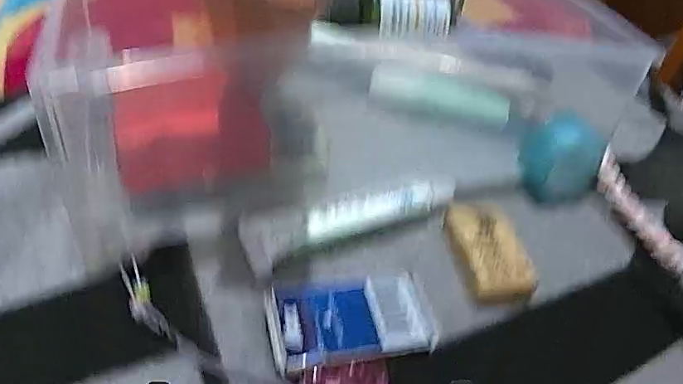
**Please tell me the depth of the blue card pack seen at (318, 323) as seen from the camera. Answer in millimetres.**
153 mm

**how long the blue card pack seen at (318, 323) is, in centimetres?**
5.0 cm

